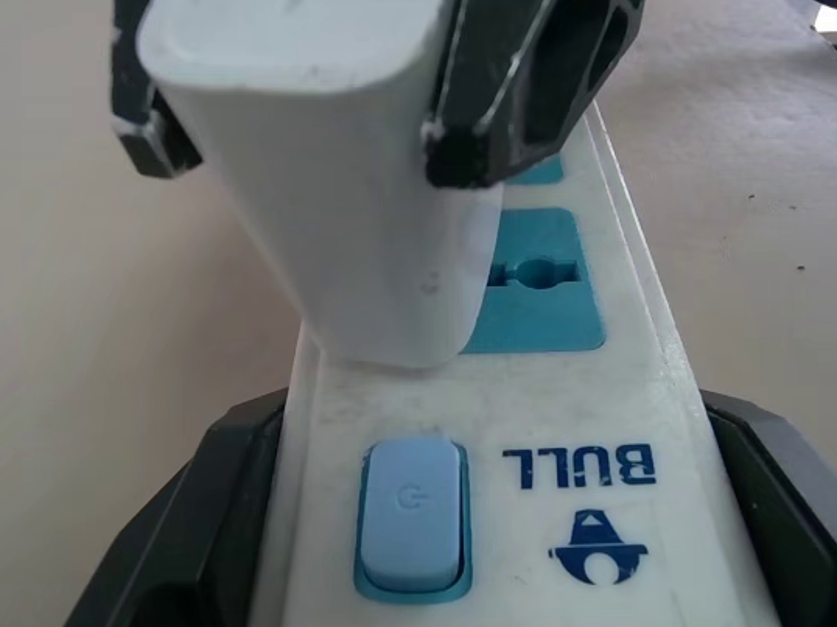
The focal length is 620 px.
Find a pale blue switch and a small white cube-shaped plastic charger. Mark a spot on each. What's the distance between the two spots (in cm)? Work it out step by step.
Pale blue switch: at (416, 518), depth ≈ 7.2 cm
Small white cube-shaped plastic charger: at (335, 189), depth ≈ 5.5 cm
Difference across the image ≈ 3.5 cm
Depth difference = 7.2 − 5.5 = 1.7 cm
Distance = √(difference across the image² + depth difference²) = √(3.5² + 1.7²) = 3.9 cm
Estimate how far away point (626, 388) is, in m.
0.085
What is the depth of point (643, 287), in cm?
9.9
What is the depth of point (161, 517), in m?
0.070
